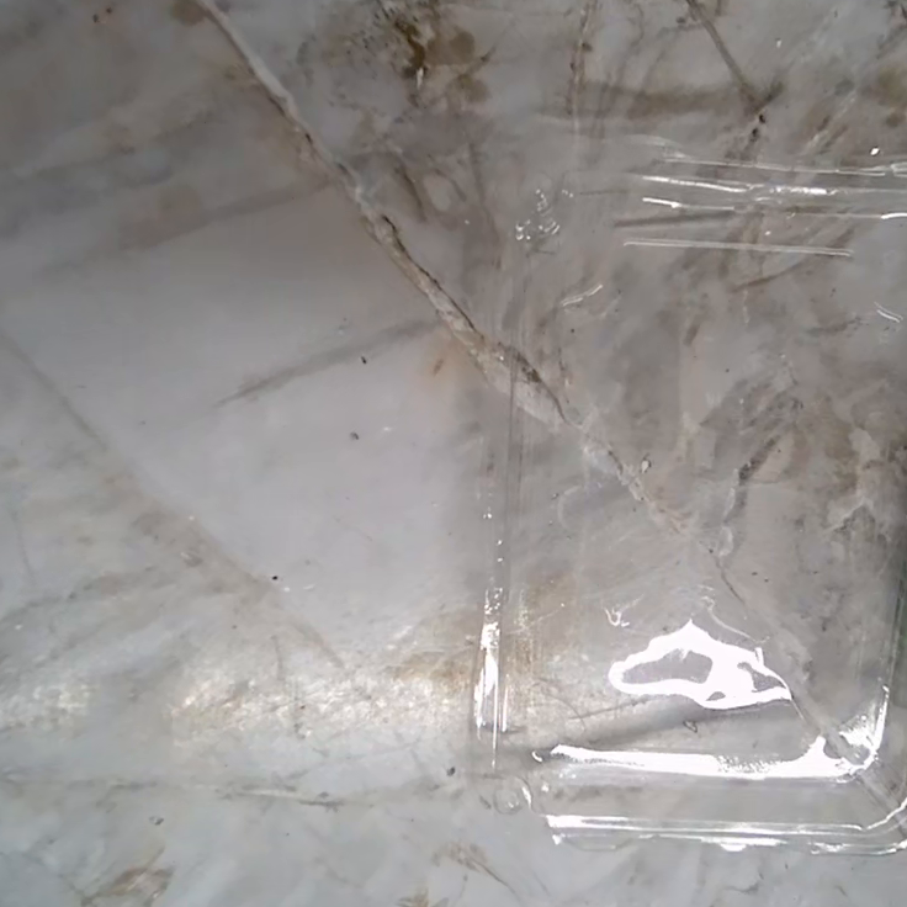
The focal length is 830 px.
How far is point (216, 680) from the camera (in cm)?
21.7
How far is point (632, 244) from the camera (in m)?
0.224
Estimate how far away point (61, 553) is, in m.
0.200
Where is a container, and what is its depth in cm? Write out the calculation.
Location: (779, 410)
Edges: (752, 845), (796, 170)
Span in the image = √((796 − 752)² + (845 − 170)²) = 676 px
Actual span ≈ 20.1 cm
Depth = focal length × actual span ÷ span in the image = 830 × 20.1 ÷ 676 = 24.7 cm
